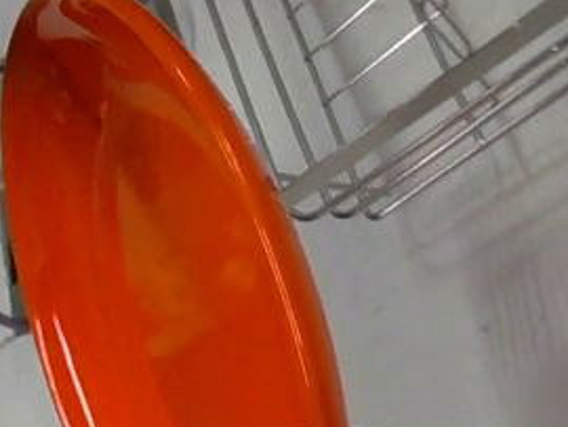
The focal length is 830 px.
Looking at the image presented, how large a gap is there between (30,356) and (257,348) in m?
0.409

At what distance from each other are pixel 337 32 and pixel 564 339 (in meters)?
0.202

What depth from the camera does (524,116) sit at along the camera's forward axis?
0.372m

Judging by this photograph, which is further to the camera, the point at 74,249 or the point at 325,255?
the point at 325,255

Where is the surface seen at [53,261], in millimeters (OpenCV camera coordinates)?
(-60, 13, 221)

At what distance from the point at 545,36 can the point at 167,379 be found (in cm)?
25.4

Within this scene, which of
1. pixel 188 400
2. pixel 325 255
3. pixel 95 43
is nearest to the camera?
pixel 95 43

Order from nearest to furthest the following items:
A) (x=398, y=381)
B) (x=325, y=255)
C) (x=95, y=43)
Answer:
1. (x=95, y=43)
2. (x=398, y=381)
3. (x=325, y=255)

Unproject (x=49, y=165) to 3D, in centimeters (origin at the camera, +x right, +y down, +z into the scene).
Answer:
(-5.8, -1.1, 21.3)

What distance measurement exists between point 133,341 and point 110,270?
0.062 ft

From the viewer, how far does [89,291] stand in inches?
8.59

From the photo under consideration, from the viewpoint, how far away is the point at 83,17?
0.171 meters

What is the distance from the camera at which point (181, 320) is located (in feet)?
0.642

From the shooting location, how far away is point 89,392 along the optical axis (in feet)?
0.721

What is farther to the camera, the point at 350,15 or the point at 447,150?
the point at 350,15

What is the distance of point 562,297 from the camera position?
34.4 cm

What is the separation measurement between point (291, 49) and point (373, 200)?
4.22 inches

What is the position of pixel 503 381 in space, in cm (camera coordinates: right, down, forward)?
(9.6, 7.3, 35.1)

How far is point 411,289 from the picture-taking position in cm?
38.9

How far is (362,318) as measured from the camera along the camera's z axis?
15.81 inches

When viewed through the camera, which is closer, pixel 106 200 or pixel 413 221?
pixel 106 200

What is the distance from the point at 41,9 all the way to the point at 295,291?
91 millimetres

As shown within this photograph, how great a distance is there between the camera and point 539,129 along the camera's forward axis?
368mm
